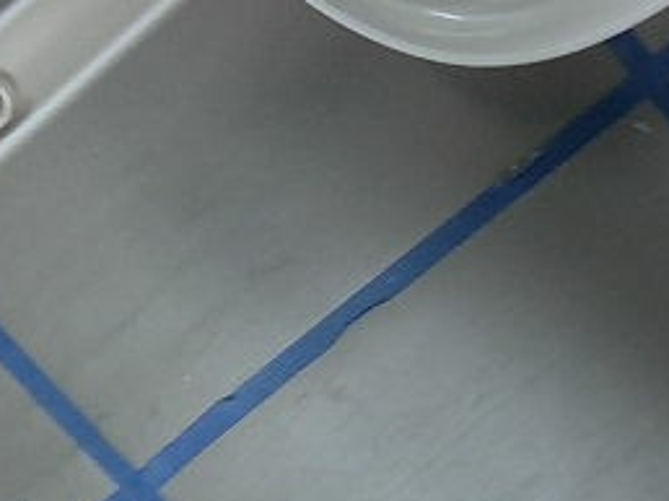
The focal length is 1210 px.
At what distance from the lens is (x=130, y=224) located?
16.88 inches

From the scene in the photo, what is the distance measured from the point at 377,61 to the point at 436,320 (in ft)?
0.312

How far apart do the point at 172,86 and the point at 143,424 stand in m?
0.124

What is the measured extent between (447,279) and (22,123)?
0.540ft

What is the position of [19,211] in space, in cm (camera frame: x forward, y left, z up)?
(42.7, 11.2, 1.4)

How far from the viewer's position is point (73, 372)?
17.33 inches

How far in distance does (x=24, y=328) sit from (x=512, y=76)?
195 mm

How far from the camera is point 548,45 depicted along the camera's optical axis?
40.4 centimetres

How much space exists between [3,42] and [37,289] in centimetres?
12.0

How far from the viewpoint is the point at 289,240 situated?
0.431 m

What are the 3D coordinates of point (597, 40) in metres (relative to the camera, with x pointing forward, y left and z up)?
(0.385, -0.083, 0.066)

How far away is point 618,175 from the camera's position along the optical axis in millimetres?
428

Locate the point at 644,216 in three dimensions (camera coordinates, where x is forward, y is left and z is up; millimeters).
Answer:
(431, -109, 12)

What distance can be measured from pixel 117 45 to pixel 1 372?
0.151 metres

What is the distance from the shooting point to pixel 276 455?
17.64 inches

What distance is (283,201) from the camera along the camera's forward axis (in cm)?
42.8

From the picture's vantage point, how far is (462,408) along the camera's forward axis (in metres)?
0.445

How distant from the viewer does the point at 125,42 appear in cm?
34.8
